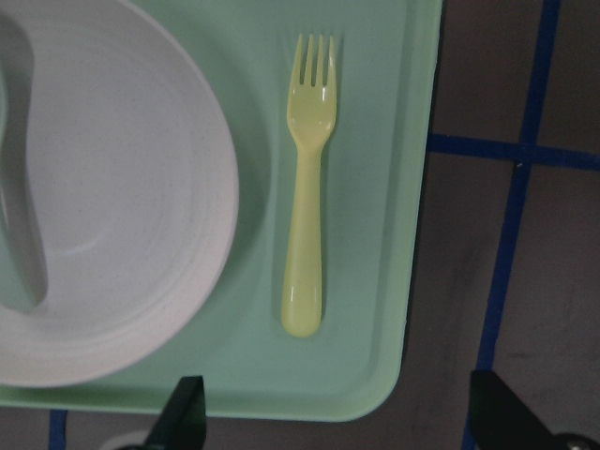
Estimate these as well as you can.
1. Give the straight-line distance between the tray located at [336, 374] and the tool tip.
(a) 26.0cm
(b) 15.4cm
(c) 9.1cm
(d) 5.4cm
c
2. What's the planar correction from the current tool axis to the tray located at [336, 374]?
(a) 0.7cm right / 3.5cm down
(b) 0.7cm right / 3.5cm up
a
